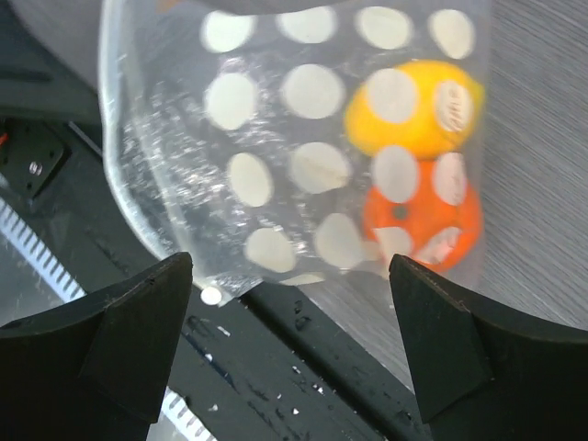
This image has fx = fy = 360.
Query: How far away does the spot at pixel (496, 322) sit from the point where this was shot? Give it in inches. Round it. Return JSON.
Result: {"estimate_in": 3}
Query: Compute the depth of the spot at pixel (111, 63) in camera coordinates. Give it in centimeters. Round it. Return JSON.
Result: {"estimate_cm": 22}
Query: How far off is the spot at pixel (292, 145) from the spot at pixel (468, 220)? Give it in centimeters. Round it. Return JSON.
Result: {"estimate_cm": 11}
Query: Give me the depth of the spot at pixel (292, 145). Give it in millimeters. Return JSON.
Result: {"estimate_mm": 178}
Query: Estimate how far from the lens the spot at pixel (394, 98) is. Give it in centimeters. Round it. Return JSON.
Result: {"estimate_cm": 19}
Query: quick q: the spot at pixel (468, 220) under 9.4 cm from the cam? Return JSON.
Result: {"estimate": false}
